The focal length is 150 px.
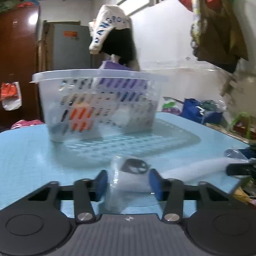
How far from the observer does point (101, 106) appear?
0.876ft

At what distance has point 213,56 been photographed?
562mm

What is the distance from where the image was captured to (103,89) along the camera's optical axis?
25.5cm

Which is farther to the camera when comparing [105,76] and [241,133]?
[241,133]

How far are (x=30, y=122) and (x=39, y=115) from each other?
4.096 ft

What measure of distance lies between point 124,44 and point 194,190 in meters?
1.545

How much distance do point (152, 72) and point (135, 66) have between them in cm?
28.5

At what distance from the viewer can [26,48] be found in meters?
1.650

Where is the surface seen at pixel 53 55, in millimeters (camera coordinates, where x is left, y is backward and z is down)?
(1330, -2161, -1333)

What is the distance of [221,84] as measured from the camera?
0.736 m

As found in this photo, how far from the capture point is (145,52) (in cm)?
127.4

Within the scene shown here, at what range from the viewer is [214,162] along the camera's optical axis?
0.604ft

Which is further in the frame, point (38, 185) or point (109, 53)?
point (109, 53)

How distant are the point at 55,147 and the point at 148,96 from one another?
0.692ft

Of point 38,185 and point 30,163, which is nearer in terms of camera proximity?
point 38,185

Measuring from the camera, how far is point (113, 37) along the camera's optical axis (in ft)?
4.112

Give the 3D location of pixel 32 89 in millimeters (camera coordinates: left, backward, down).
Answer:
(1499, -1933, -646)
